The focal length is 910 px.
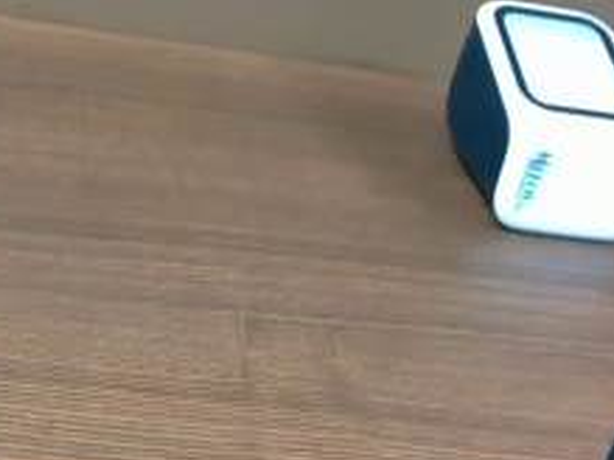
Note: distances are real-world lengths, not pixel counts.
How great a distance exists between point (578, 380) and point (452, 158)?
0.180 m

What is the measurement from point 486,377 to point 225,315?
0.112m

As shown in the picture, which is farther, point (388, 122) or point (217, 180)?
point (388, 122)

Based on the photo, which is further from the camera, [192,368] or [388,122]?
[388,122]

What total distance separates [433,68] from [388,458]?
0.367m

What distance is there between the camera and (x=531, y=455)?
0.376 meters

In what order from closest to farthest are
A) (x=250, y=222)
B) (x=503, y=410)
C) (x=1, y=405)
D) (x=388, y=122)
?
(x=1, y=405) → (x=503, y=410) → (x=250, y=222) → (x=388, y=122)

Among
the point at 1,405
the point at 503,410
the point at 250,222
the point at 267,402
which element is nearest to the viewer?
the point at 1,405

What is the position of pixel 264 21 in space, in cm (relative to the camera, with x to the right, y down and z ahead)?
(-2.9, -14.2, 61.6)

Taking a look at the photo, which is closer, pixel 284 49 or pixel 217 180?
pixel 217 180

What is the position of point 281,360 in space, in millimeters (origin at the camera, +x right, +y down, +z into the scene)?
(-12, 52, 381)

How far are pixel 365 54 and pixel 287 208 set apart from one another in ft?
0.680

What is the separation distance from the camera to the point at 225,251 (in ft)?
1.419

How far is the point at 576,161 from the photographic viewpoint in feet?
1.620

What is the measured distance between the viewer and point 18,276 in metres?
0.378

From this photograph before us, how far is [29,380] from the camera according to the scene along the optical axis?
1.095 feet

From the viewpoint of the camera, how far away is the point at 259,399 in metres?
0.360

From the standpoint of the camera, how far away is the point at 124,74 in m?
0.552

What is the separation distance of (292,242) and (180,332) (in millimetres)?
93

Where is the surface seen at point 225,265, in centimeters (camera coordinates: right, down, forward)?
(-3.8, 1.6, 42.2)

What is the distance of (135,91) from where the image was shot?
53.8 centimetres

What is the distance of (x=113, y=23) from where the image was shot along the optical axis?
59.7 centimetres

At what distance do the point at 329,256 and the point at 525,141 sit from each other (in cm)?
12.1
